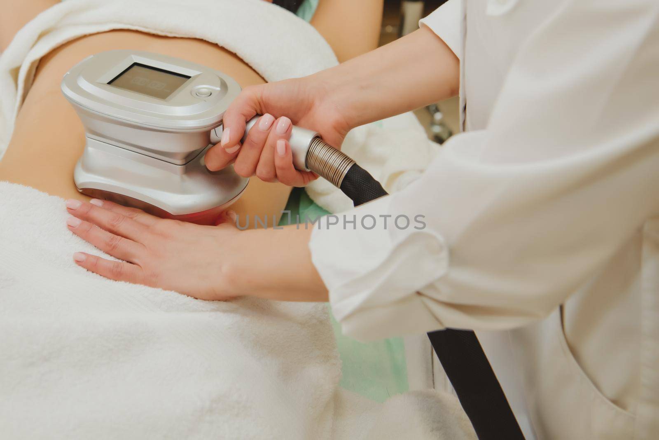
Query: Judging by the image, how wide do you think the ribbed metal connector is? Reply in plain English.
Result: Around 3 cm, I'd say.
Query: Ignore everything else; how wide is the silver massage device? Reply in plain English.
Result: I'd estimate 17 cm.
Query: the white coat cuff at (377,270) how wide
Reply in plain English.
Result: Something like 11 cm.
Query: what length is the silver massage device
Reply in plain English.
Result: Estimated 31 cm.
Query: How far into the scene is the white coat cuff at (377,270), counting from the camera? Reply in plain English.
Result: It's roughly 59 cm from the lens.
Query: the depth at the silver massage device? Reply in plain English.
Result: 74 cm.
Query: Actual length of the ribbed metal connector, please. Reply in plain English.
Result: Looks like 5 cm.
